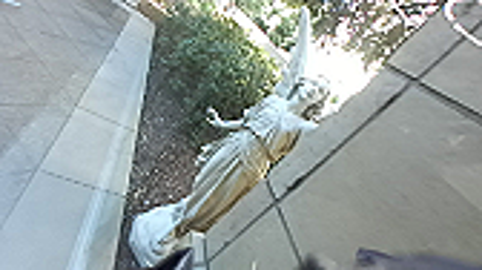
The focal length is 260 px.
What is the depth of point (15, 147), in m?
1.34
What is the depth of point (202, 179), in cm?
120.7
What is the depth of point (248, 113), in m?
1.14
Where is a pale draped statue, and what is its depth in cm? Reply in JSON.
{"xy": [236, 159], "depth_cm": 106.7}
